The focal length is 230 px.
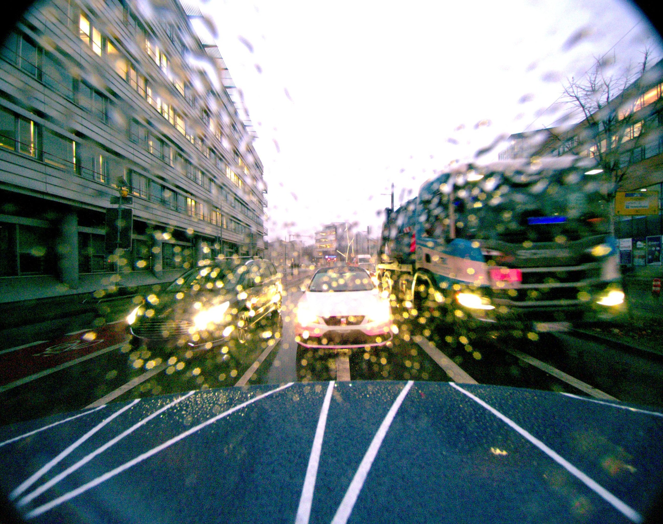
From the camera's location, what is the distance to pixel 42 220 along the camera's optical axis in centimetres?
1056

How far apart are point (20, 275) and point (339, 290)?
44.4 ft

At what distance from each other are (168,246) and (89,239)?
673cm

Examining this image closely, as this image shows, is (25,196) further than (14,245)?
No

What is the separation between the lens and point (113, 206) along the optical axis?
423 inches

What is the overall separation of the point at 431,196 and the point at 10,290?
1532 centimetres

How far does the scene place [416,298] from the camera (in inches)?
217

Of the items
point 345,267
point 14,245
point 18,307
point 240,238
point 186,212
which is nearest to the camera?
point 18,307

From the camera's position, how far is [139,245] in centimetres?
1640

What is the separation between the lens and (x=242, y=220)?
34181 mm

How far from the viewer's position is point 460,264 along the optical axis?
360 cm

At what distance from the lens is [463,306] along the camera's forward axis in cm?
377

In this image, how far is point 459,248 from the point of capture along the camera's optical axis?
12.1ft

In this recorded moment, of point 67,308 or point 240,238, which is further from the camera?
point 240,238

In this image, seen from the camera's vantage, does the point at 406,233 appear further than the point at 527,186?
Yes

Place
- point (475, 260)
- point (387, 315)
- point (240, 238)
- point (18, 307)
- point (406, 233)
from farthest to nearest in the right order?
point (240, 238) > point (18, 307) > point (406, 233) > point (387, 315) > point (475, 260)

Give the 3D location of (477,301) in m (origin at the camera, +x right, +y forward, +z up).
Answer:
(2.24, 3.59, -0.56)

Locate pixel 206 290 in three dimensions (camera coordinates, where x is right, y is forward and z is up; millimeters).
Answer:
(-3337, 6127, -686)

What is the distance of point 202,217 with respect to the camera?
85.0ft

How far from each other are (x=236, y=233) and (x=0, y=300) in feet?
76.9

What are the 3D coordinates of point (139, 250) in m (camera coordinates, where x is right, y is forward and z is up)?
(-13.74, 16.51, 0.97)

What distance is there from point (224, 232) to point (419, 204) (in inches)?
1062

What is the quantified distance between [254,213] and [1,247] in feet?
107
